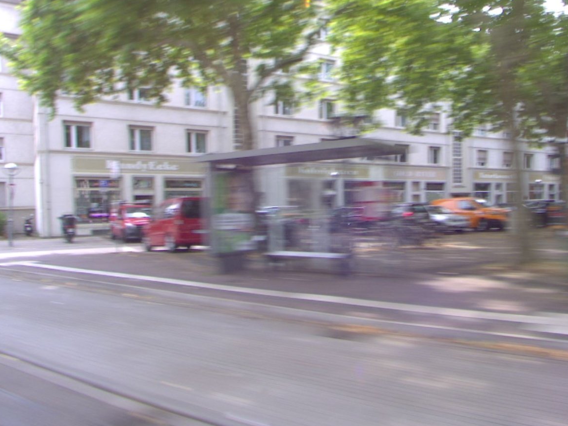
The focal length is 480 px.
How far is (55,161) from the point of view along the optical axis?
29318 mm

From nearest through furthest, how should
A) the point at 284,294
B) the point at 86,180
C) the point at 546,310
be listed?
1. the point at 546,310
2. the point at 284,294
3. the point at 86,180

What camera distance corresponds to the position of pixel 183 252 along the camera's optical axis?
16.6 metres

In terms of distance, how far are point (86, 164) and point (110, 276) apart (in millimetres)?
21042

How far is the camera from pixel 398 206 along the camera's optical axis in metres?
9.01

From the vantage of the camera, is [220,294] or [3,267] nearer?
[220,294]

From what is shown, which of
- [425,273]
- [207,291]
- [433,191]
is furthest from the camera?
[433,191]

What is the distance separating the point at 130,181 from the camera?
31110mm

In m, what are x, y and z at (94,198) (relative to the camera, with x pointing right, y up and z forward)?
(-13.03, 0.99, 35.08)

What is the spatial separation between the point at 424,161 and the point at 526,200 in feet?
113

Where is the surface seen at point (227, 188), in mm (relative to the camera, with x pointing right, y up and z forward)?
(-1219, 525, 10822)

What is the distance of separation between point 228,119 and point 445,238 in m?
19.1

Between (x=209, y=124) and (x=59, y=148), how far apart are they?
29.9ft

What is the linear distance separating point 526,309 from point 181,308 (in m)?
5.28

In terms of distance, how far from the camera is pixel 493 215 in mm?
22874

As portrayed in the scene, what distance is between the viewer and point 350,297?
7.64m

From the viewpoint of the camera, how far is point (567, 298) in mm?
6618

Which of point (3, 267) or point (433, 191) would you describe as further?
point (433, 191)

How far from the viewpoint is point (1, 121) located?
36.1 metres

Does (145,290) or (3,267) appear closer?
(145,290)

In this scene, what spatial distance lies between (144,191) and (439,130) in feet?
87.8

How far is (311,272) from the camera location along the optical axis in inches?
412

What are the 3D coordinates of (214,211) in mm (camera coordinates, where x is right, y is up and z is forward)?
(-1449, 26, 10486)
